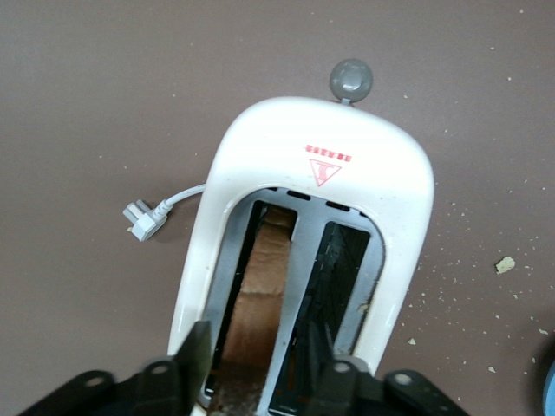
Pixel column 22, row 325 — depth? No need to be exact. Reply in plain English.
Roughly 16 in.
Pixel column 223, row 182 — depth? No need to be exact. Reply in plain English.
Roughly 7 in.
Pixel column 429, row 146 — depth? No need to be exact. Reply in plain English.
Roughly 13 in.
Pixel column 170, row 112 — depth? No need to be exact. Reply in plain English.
Roughly 13 in.
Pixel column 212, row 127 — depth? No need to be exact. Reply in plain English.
Roughly 13 in.
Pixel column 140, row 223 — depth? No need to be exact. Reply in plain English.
Roughly 13 in.
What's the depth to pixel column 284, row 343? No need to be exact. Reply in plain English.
That's 8 in.
